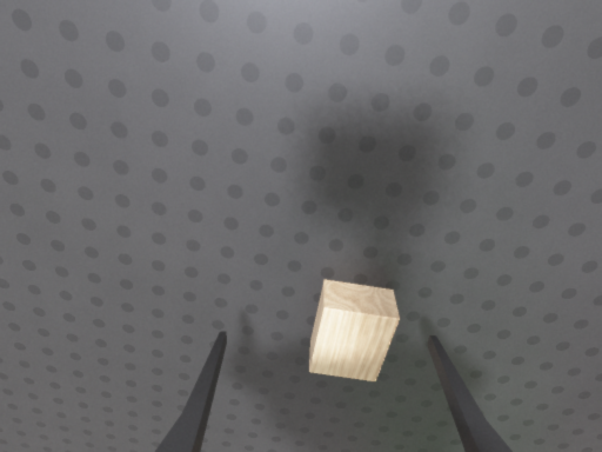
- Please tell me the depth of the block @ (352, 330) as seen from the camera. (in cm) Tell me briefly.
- From where the picture was taken, the block @ (352, 330) is about 15.8 cm away.
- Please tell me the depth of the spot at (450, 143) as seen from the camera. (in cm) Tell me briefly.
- From where the picture was taken, the spot at (450, 143) is about 13.5 cm away.
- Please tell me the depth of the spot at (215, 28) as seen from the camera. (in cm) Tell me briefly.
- From where the picture was taken, the spot at (215, 28) is about 12.0 cm away.
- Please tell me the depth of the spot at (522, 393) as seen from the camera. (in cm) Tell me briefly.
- From where the picture was taken, the spot at (522, 393) is about 20.2 cm away.
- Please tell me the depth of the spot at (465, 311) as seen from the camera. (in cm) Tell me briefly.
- From where the picture was taken, the spot at (465, 311) is about 17.4 cm away.
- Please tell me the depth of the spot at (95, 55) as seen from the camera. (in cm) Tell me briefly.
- From where the picture was taken, the spot at (95, 55) is about 12.7 cm away.
